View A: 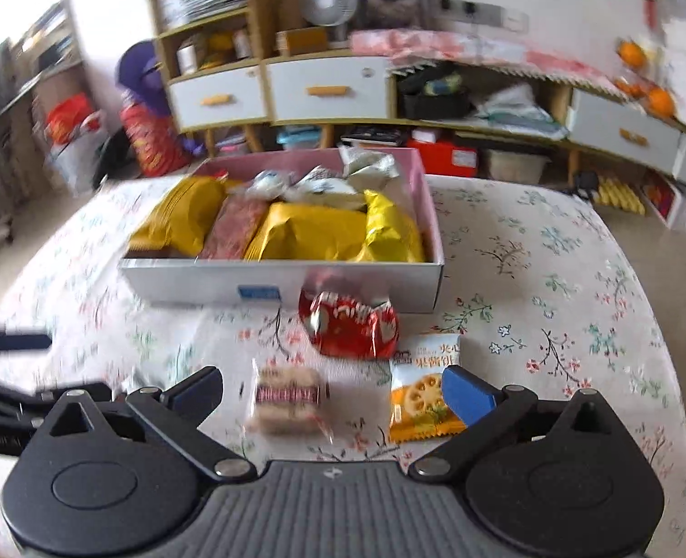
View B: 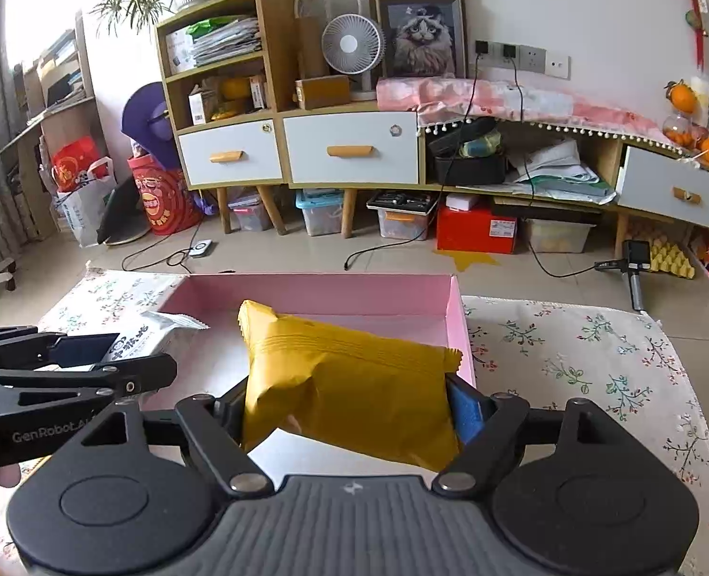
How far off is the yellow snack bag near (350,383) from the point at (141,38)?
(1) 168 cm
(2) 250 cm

(1)

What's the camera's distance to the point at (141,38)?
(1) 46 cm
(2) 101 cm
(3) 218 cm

(2)

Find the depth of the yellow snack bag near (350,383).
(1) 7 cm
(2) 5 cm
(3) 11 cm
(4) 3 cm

(3)

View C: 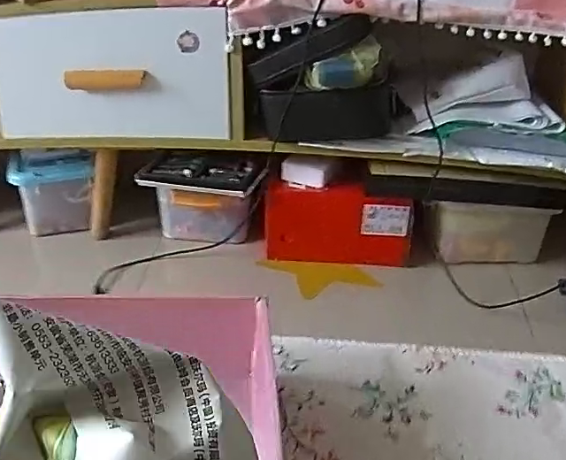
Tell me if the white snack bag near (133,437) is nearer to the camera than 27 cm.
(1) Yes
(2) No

(1)

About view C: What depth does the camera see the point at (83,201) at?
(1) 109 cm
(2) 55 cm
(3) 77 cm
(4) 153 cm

(1)

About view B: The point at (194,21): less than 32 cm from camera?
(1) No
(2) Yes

(1)

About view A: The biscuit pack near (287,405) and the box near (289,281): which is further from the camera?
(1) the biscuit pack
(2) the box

(2)

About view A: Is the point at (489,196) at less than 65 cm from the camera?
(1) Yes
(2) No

(1)

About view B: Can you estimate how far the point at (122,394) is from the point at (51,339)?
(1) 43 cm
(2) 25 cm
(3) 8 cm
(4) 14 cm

(3)

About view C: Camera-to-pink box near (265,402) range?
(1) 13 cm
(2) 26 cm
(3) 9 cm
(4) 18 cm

(2)

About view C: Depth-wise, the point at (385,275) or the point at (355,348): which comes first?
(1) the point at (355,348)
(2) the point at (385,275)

(1)

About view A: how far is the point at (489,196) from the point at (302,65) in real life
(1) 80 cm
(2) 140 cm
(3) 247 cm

(1)

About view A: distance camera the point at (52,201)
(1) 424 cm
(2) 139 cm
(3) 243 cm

(2)

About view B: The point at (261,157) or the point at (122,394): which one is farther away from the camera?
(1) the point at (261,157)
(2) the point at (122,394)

(1)

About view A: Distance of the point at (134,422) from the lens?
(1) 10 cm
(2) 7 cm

(2)

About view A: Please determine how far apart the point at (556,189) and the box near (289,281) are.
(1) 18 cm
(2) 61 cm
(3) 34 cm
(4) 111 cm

(4)

